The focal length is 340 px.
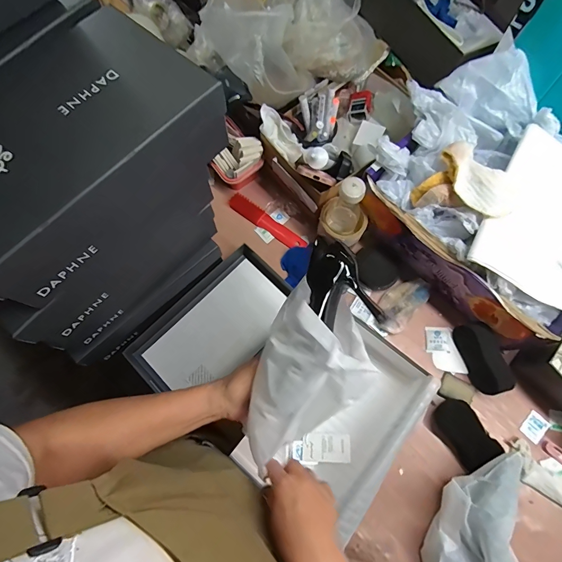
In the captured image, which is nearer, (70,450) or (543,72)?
(70,450)

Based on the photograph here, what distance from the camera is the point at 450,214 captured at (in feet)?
1.877

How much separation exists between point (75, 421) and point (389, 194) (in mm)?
547

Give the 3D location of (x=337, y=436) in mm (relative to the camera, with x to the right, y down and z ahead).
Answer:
(95, 262, 578)

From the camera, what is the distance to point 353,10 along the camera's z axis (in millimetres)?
592

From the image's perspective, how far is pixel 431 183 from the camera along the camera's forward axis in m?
0.557

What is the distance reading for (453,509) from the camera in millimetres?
524

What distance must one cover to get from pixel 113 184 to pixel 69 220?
0.174 ft

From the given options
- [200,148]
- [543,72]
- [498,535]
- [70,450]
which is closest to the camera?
[70,450]

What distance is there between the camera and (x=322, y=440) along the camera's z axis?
22.77 inches

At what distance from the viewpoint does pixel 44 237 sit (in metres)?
0.314

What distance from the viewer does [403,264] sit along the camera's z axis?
67.5 cm

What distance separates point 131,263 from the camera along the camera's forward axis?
46.1 centimetres

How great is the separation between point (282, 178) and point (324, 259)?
31.9 cm

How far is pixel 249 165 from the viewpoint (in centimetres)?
69.4

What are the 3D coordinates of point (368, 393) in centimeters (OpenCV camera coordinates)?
(15.1, 19.3, 58.8)

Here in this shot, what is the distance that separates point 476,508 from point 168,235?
0.602 meters

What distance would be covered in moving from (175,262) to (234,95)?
1.125ft

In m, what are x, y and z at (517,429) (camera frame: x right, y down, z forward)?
(0.418, 0.263, 0.606)

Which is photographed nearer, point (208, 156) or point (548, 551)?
point (208, 156)

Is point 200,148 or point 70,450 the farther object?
point 200,148

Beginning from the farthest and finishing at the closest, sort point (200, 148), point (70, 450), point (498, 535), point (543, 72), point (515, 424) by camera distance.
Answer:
point (515, 424), point (543, 72), point (498, 535), point (200, 148), point (70, 450)

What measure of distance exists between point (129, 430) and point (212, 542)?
0.481 ft
